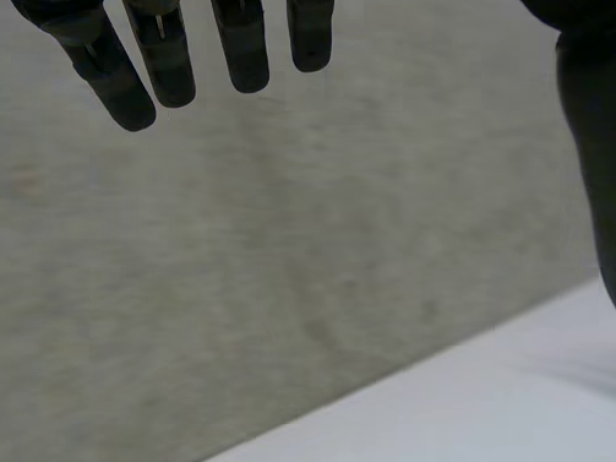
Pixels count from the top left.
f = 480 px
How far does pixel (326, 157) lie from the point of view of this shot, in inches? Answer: Approx. 26.5 inches
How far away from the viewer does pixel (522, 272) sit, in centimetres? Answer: Approx. 77.7 centimetres
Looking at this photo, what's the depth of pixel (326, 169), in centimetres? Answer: Approx. 67.4 centimetres
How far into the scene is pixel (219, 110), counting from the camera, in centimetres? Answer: Approx. 63.0 centimetres
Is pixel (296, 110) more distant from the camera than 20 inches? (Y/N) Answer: Y
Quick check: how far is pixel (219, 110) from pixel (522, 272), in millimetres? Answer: Approx. 538 millimetres
